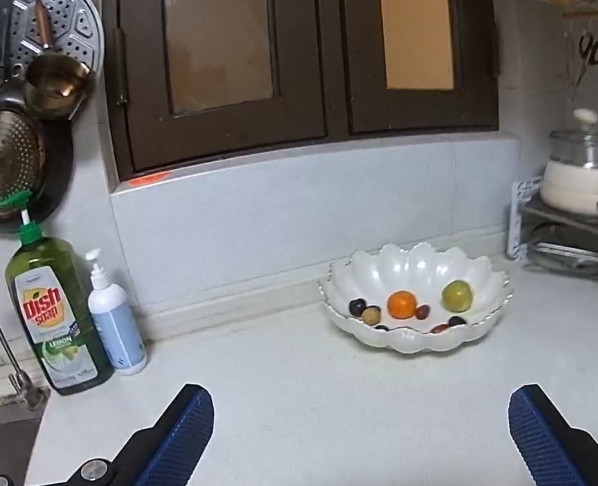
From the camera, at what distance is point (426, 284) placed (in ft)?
2.121

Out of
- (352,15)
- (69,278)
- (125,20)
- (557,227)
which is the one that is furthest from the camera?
(557,227)

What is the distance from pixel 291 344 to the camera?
22.35 inches

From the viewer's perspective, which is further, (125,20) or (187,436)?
(125,20)

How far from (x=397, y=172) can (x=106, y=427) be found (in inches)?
23.80

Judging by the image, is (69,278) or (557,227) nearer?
(69,278)

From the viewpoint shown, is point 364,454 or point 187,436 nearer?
point 187,436

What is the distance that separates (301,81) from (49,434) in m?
0.671

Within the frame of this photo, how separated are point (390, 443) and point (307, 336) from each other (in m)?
0.243

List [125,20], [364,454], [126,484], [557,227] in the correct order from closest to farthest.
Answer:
[126,484] → [364,454] → [125,20] → [557,227]

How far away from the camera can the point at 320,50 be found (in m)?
0.636

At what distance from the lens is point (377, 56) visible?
0.661m

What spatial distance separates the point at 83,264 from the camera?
0.552 metres

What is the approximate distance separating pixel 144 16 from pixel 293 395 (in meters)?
0.617

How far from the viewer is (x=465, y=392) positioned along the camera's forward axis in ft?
1.348

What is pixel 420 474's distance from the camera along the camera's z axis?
0.315 metres

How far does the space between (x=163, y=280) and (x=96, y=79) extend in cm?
33.2

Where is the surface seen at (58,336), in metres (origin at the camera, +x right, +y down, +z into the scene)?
(-0.342, 0.118, 0.470)

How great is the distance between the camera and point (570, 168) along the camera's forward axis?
1.847 feet

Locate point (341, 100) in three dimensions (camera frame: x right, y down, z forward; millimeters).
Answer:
(68, -256, 672)

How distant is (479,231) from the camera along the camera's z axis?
75.5 centimetres

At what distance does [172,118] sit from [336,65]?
0.966 feet

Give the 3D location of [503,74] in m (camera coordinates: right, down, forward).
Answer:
(0.421, -0.376, 0.715)
